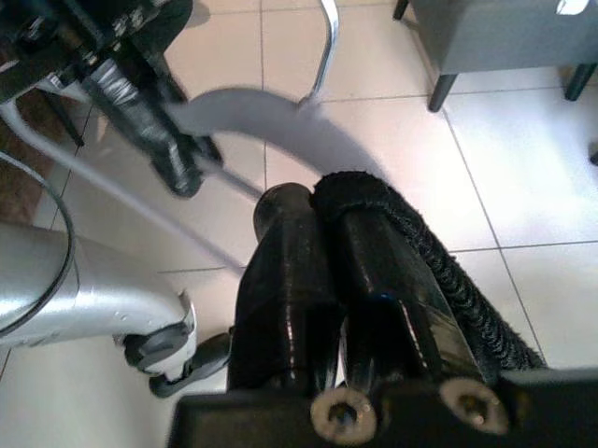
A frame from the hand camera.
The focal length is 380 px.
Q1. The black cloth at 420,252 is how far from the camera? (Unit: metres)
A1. around 0.077 metres

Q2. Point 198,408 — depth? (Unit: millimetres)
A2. around 57 millimetres

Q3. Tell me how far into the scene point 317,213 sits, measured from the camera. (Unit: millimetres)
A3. around 79 millimetres

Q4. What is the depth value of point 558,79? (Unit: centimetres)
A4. around 116.2 centimetres

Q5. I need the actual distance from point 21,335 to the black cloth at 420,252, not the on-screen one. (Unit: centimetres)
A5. around 30.5 centimetres

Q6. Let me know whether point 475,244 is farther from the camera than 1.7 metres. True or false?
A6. false

